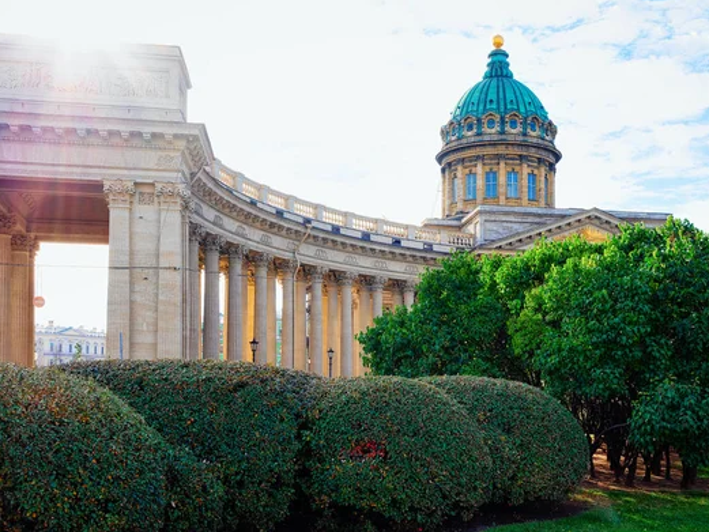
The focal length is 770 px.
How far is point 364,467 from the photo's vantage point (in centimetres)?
1643

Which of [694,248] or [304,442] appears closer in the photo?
[304,442]

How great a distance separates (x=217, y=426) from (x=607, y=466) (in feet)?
68.4

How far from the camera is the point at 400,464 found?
1654 centimetres

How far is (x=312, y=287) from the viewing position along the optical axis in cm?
5087

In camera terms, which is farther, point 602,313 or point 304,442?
point 602,313

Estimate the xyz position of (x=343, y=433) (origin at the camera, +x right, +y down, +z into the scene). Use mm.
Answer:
(-237, 3674, 16856)

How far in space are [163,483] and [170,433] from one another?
7.05ft

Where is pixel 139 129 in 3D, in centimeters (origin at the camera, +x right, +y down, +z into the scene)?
(-818, -518, 2949)

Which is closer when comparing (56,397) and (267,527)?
(56,397)

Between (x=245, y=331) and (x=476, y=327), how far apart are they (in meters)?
19.3

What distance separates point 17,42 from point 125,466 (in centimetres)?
2311

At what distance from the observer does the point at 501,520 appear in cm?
1913

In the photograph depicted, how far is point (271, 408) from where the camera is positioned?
1668 centimetres

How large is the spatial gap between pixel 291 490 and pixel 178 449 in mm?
2662

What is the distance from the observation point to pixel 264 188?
46281 mm

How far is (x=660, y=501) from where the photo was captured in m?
23.0

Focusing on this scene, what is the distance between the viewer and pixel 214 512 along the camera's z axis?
1476 cm

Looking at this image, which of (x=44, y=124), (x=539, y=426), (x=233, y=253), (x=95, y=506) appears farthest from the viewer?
(x=233, y=253)

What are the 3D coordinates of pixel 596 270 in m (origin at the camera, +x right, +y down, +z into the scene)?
(7.92, 0.13, 24.92)

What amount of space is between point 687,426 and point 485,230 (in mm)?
44377

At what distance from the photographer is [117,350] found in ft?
95.7

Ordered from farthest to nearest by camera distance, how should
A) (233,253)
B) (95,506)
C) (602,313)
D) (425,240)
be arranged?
(425,240) → (233,253) → (602,313) → (95,506)
